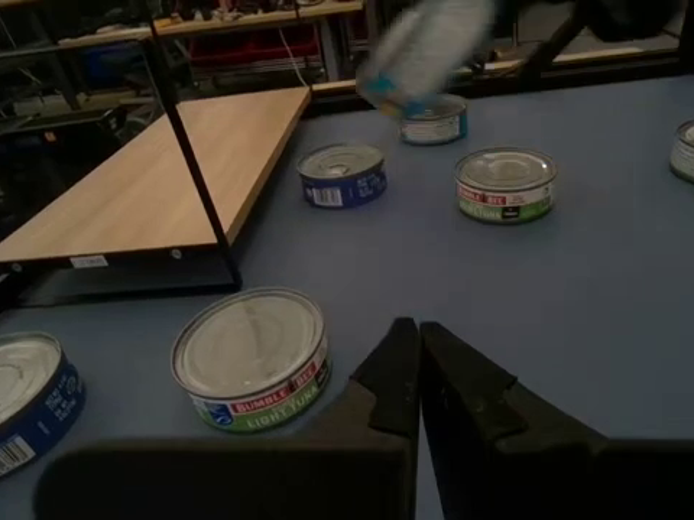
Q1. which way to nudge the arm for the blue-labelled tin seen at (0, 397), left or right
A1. Confirmed: left.

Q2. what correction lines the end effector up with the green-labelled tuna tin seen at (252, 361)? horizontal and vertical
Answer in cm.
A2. About 8 cm to the left and 8 cm down.

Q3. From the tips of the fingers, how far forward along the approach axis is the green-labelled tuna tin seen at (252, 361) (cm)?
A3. About 12 cm.

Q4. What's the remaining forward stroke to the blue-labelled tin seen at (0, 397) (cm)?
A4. Looks like 11 cm.

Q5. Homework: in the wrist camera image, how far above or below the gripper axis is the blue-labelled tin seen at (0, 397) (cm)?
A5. Around 10 cm down, I think.

